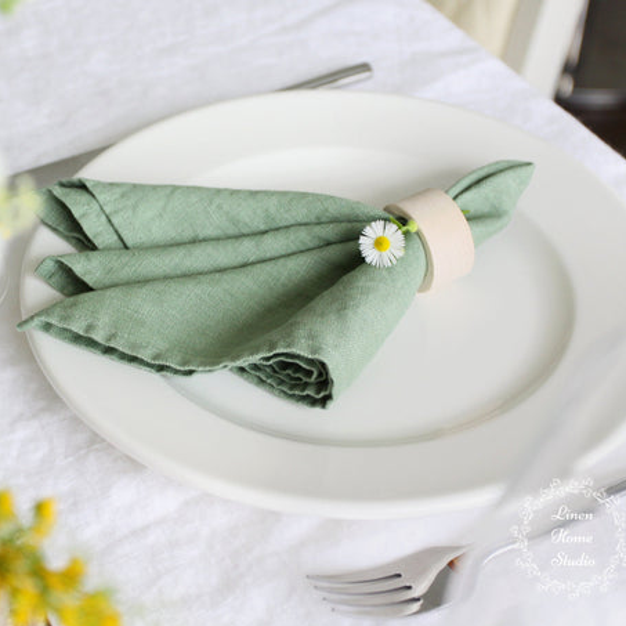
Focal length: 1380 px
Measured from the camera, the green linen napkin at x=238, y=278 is 55.0 centimeters away.
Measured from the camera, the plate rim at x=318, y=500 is 47.4 centimeters away.
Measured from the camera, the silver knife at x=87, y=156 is 63.8 centimeters away.
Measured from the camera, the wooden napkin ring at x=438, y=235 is 55.4 centimeters away.
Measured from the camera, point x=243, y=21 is 73.2 centimeters away.
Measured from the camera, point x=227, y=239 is 56.2 centimeters away.
